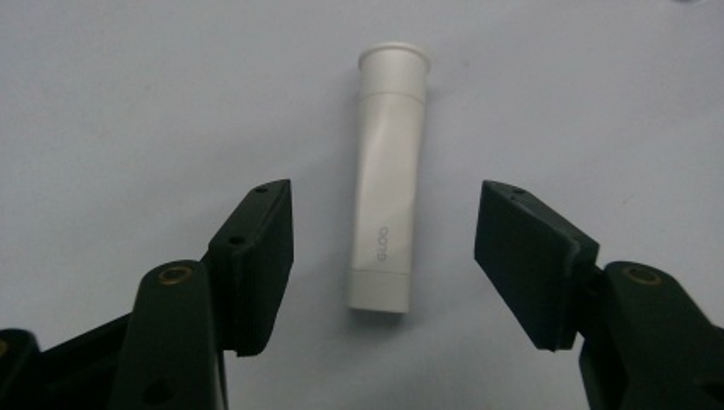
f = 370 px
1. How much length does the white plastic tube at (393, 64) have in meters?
0.087 meters.
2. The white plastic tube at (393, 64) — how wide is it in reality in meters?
0.018 meters.
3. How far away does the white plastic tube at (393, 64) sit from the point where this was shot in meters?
0.123 meters.
